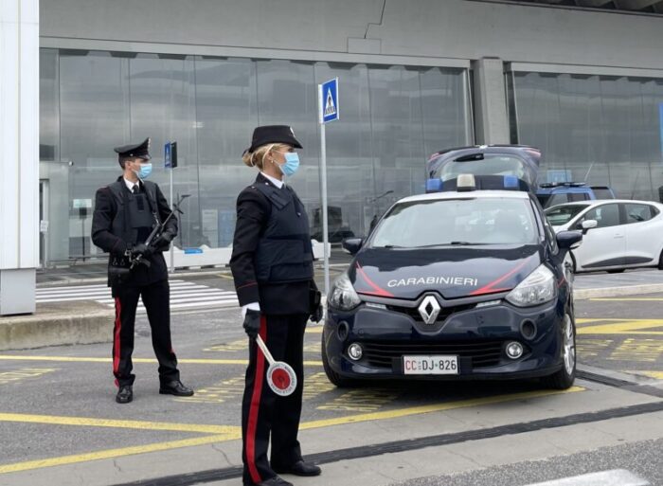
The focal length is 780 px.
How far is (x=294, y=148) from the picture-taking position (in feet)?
13.7

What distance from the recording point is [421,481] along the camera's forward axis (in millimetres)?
3951

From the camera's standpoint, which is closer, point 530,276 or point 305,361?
point 530,276

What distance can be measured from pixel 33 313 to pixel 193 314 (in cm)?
309

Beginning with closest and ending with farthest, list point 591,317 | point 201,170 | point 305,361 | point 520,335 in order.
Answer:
point 520,335 → point 305,361 → point 591,317 → point 201,170

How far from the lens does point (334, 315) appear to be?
5.58 metres

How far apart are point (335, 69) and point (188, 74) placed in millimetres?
5109

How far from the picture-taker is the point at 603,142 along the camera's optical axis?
30984 mm

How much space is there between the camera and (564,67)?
97.8 ft

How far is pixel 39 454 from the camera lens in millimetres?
4602

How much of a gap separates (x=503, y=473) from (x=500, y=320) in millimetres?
1321

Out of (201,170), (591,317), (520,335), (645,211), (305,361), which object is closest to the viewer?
(520,335)

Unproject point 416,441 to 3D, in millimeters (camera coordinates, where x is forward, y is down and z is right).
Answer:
(4637, 1183, 504)

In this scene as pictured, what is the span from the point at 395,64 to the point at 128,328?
902 inches

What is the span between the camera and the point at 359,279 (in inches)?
225

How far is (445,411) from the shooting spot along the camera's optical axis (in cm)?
534

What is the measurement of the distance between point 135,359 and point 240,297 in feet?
14.5

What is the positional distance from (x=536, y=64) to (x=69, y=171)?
678 inches

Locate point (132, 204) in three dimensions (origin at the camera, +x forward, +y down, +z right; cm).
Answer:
(595, -30, -152)

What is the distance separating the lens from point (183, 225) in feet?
79.0

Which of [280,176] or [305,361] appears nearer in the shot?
[280,176]

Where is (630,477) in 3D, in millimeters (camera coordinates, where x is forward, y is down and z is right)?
(3926, 1183, 1505)

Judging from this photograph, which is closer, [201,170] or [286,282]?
[286,282]
